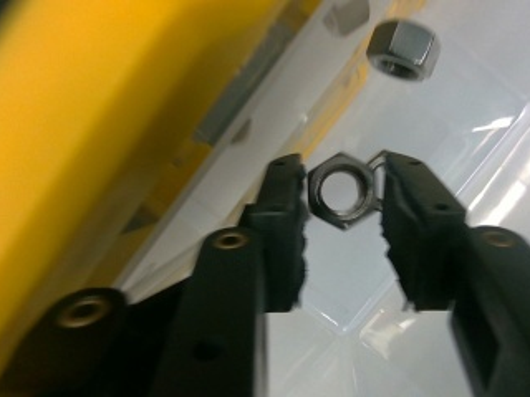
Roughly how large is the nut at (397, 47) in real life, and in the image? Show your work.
Real size ≈ 2.2 cm
Edges: (372, 39), (436, 60)
Size in pixels = √((436 − 372)² + (60 − 39)²) = 67 px
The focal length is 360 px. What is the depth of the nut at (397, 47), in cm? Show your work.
Depth = focal length × real size / size in pixels = 360 × 2.2 / 67 = 11.8 cm
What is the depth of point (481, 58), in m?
0.346
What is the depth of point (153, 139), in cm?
4.8
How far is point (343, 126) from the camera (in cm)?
35.2
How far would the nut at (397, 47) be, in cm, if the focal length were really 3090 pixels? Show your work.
Depth = focal length × real size / size in pixels = 3090 × 2.2 / 67 = 101.5 cm
